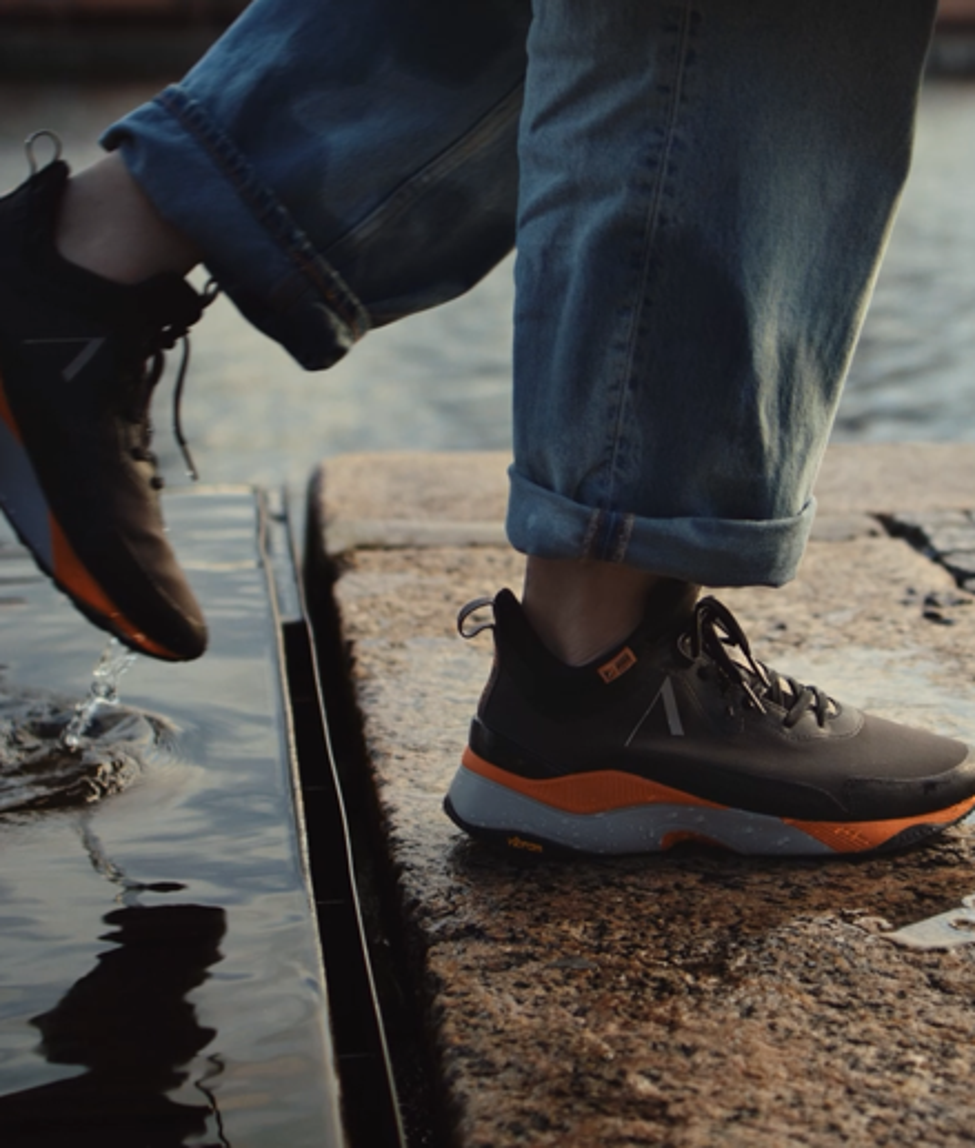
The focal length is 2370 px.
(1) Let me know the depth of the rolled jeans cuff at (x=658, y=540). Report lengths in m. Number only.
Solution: 1.27
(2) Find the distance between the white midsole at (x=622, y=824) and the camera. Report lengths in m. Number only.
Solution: 1.35
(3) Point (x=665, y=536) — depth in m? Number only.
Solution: 1.27
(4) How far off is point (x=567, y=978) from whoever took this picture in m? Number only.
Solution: 1.22
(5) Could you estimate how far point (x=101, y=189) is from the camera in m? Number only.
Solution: 1.41
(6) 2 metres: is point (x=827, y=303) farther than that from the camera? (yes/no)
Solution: No
